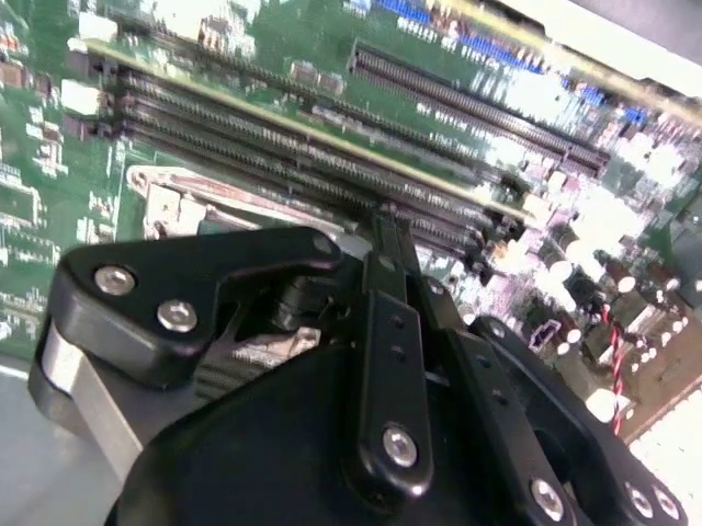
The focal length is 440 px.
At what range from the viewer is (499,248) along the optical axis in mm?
151

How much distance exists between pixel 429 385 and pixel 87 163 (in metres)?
0.14

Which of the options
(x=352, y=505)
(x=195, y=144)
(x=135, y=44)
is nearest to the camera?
(x=352, y=505)

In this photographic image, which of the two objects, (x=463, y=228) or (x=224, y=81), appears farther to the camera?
(x=463, y=228)

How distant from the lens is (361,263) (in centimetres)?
12.3

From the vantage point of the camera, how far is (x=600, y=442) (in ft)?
0.29

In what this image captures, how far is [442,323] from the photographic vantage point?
10.6cm

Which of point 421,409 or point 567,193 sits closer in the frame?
point 421,409

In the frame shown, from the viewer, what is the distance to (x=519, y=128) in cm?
13.6

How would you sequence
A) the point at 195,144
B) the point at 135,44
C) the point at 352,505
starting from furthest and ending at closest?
the point at 195,144 → the point at 135,44 → the point at 352,505

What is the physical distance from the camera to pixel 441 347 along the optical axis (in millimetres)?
98

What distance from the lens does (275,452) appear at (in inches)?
2.43

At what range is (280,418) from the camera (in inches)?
2.64

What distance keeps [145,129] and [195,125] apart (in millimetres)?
18

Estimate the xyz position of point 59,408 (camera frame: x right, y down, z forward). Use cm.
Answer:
(-5.3, 2.7, 7.9)

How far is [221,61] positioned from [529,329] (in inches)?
6.06

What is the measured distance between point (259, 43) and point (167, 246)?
0.269 ft

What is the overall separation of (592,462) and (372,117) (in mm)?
113

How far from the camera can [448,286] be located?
0.18 meters

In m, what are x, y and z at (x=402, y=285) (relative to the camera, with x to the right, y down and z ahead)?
(0.013, 0.006, 0.112)

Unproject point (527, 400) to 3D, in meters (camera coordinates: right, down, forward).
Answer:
(0.042, 0.033, 0.102)

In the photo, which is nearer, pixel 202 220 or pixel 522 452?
pixel 522 452

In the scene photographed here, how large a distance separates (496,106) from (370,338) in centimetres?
9.1
